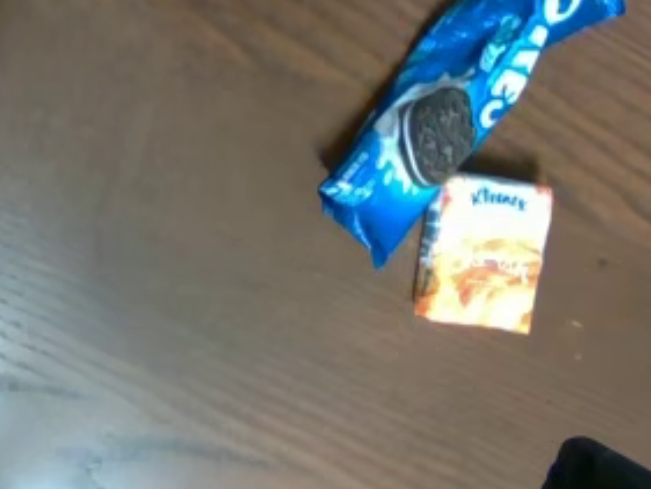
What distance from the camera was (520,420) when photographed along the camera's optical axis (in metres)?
0.433

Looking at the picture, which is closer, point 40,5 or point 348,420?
point 40,5

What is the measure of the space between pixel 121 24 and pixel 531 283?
0.235 metres

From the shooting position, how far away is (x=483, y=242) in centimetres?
38.0

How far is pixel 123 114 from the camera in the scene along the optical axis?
0.348 meters

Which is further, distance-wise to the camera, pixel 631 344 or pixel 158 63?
pixel 631 344

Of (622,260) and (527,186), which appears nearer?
(527,186)

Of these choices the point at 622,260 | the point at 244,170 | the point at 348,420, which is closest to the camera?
the point at 244,170

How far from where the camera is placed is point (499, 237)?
0.383 meters

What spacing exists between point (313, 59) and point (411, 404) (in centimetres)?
18.6

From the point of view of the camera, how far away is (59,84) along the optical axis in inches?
13.27

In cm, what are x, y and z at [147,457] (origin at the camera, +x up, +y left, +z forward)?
(-10.8, 9.0, 37.4)

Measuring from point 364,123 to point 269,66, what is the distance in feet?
0.184

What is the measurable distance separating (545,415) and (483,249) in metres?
0.115

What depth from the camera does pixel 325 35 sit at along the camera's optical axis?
374mm

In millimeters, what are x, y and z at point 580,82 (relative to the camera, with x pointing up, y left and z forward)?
(85, -130, 418)

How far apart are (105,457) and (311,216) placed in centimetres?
15.9

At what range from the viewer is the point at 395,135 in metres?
0.355

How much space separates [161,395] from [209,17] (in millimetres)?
188

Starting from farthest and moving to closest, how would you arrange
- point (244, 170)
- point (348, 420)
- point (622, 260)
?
point (622, 260) > point (348, 420) > point (244, 170)

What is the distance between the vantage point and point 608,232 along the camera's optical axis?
1.426ft

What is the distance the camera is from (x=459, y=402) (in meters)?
0.421

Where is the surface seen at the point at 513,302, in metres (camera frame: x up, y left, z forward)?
(-0.028, -0.088, 0.390)
